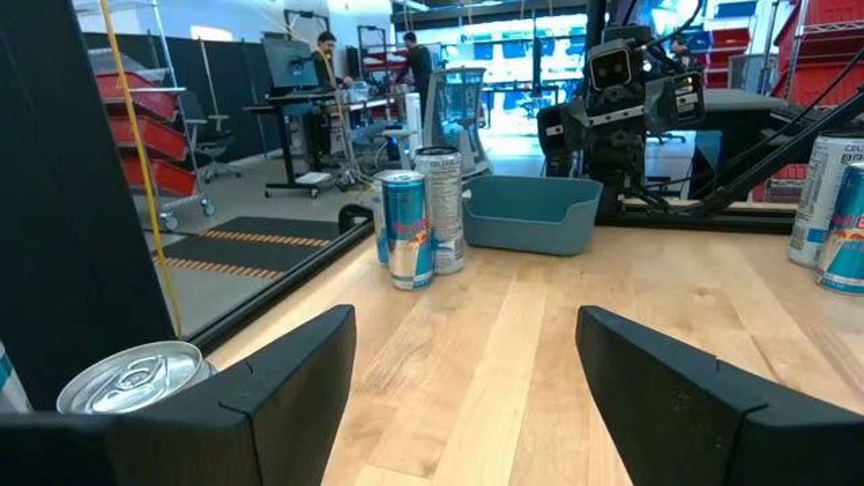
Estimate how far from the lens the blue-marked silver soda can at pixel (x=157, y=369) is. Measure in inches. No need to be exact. Approx. 8 in
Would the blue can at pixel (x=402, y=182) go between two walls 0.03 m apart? No
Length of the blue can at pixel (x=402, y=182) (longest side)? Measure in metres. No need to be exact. Approx. 0.15 m
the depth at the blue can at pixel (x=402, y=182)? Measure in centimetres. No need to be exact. Approx. 52 cm
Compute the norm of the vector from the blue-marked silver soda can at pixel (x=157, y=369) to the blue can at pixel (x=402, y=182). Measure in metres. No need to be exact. Approx. 0.36 m
